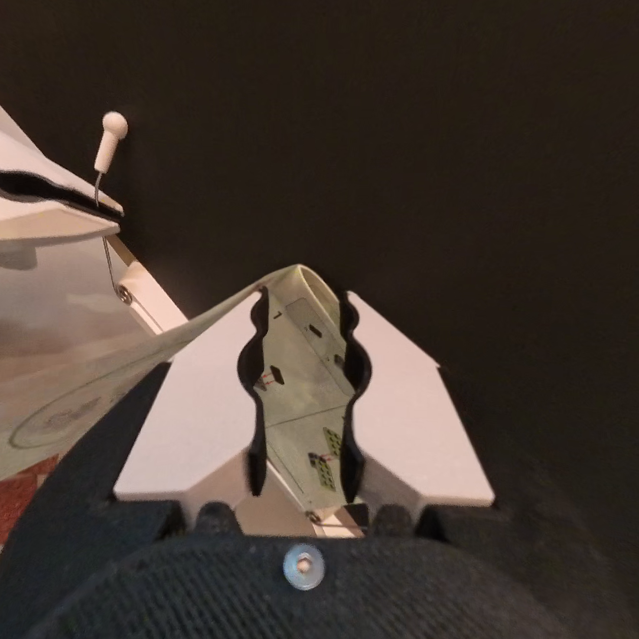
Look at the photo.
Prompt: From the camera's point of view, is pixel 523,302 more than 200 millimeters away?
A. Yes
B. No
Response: B

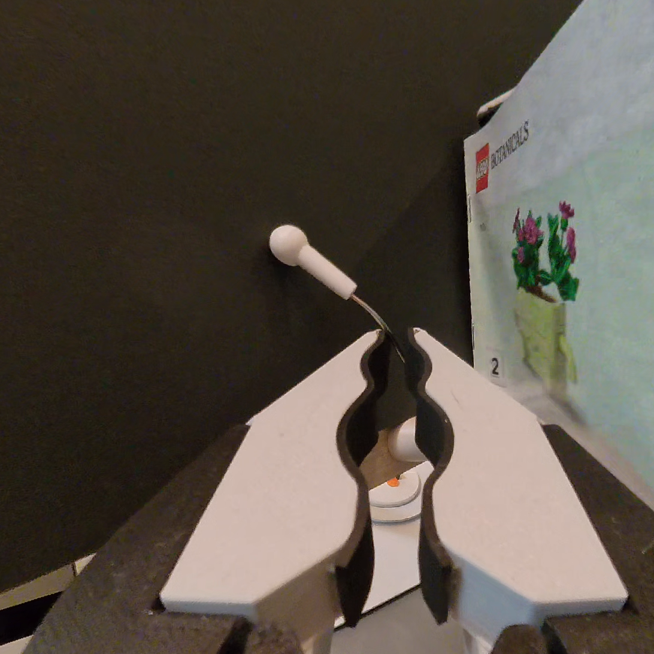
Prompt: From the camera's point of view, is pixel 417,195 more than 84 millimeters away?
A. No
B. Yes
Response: B

